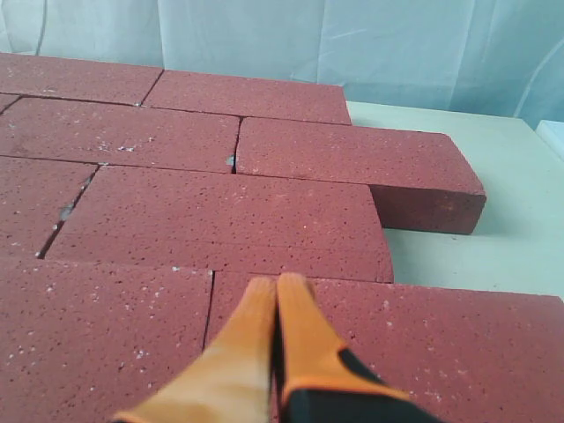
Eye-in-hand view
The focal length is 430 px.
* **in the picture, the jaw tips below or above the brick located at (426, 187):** below
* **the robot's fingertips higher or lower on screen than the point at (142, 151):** lower
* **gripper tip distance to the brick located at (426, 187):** 316 millimetres
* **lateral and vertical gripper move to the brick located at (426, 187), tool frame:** 138 millimetres right; 64 millimetres down
